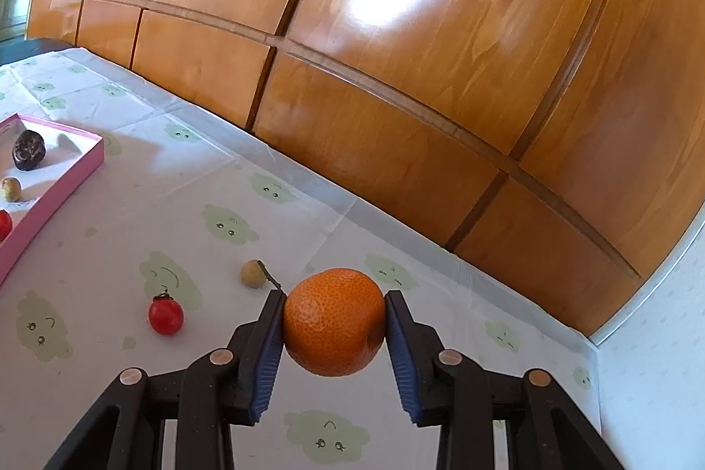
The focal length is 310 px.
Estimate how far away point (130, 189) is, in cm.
28.7
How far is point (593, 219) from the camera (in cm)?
35.2
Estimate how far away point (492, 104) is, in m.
0.356
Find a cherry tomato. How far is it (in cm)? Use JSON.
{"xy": [166, 317], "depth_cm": 19.2}
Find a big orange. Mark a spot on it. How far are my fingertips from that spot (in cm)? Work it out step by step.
Where the fingertips would meet: at (337, 300), depth ≈ 12.9 cm
Big orange: at (334, 319), depth ≈ 9.6 cm
Forward = object depth - fingertip depth = 9.6 - 12.9 = -3.3 cm
Right of the fingertips ≈ -0.1 cm
Down from the fingertips ≈ -0.3 cm
Distance = √(forward² + right² + down²) = √((-3.3)² + (-0.1)² + (-0.3)²) = 3.3 cm
